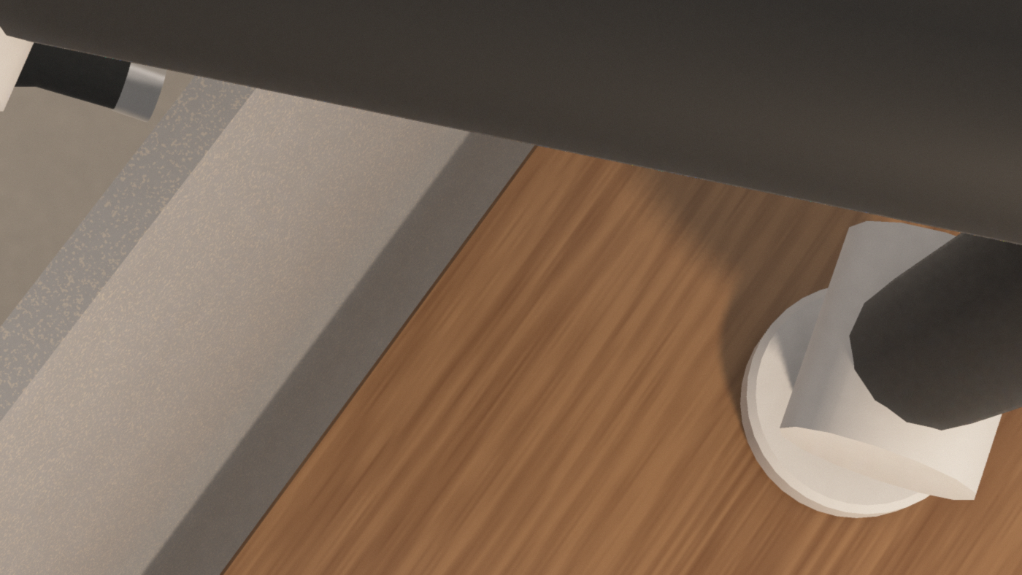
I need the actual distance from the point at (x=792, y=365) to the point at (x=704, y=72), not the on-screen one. roughly 18.7 in
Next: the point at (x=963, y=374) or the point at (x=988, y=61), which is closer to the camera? the point at (x=988, y=61)
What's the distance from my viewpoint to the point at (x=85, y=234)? roughly 24.8 in
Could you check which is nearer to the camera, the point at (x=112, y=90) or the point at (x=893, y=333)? the point at (x=893, y=333)
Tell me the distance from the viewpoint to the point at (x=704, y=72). roughly 18.0 in
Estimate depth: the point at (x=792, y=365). roughly 35.9 in
